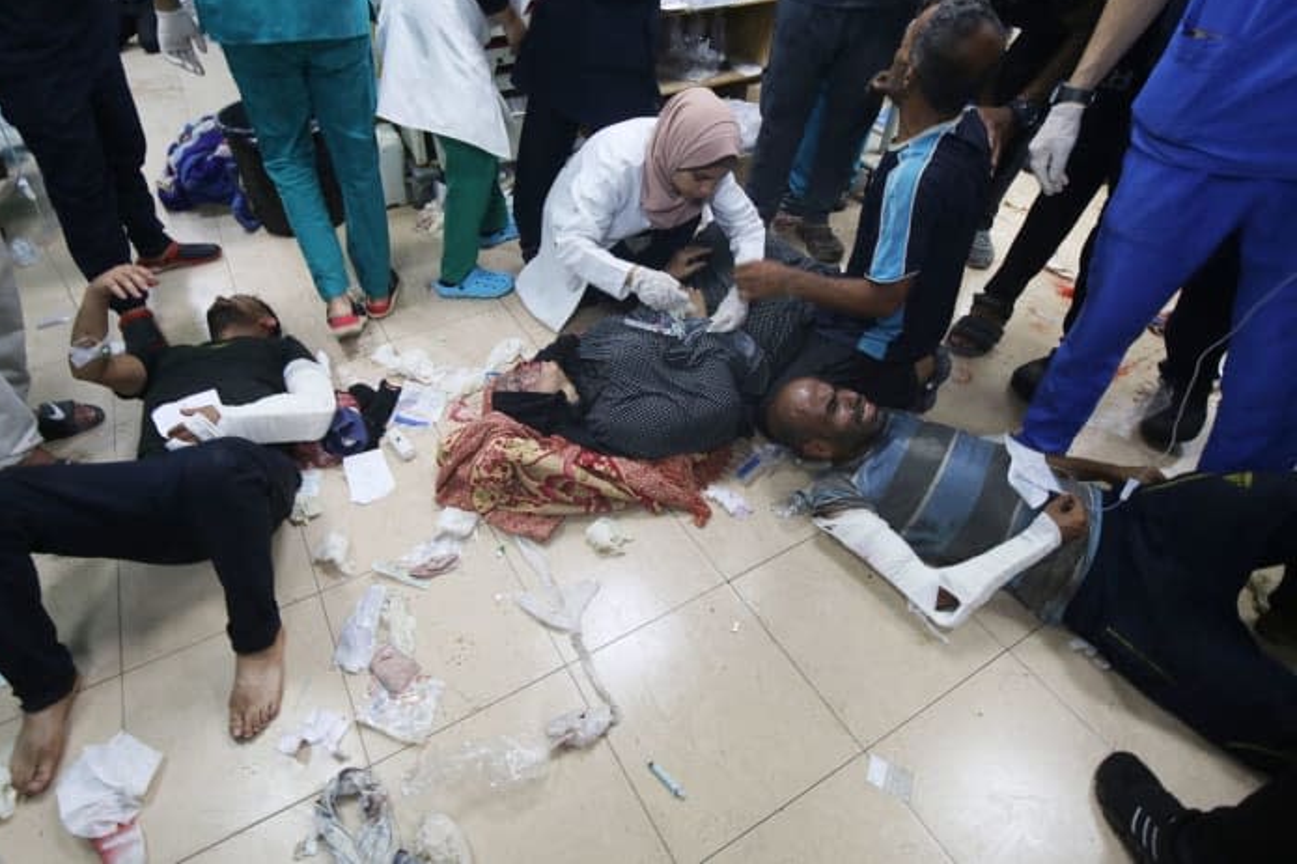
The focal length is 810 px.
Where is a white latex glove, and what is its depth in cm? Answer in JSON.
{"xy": [1055, 146], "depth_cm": 150.8}
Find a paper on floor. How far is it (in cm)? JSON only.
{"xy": [107, 786], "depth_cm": 124.1}
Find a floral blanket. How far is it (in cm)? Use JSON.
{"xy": [560, 476], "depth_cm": 161.3}
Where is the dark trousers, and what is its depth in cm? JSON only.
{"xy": [109, 525], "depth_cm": 127.8}
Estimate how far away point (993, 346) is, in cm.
213.2
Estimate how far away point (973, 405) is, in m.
1.960
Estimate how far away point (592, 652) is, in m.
1.425
